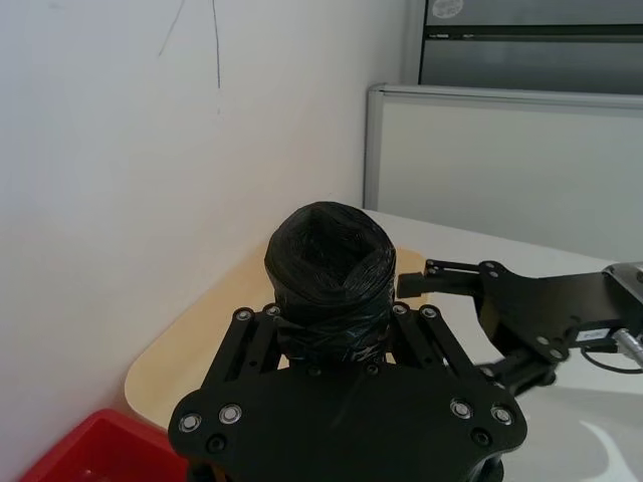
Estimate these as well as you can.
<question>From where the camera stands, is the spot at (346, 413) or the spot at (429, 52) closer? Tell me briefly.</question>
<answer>Should be the spot at (346, 413).</answer>
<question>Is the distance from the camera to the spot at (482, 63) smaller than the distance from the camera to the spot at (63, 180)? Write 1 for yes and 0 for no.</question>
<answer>0</answer>
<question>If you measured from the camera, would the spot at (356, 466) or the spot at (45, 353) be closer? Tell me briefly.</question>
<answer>Closer: the spot at (356, 466)</answer>
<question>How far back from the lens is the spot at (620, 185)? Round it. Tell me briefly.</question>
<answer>Depth: 80 cm.</answer>
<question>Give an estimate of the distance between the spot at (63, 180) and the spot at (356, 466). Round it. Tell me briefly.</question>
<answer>Somewhere around 31 cm.</answer>
